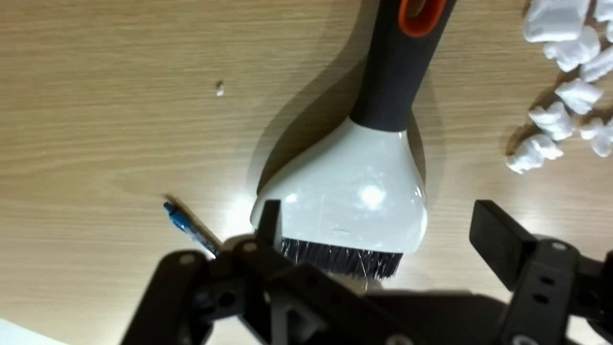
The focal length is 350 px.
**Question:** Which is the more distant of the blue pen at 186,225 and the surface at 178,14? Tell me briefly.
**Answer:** That would be the blue pen at 186,225.

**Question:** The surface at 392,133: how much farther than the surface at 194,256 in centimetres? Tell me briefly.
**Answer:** Something like 10.7 cm.

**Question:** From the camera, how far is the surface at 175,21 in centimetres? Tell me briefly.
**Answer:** That's 20.5 cm.

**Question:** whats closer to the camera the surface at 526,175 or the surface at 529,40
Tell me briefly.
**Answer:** The surface at 529,40 is the nearer one.

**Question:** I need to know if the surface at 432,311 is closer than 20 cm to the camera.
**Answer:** Yes.

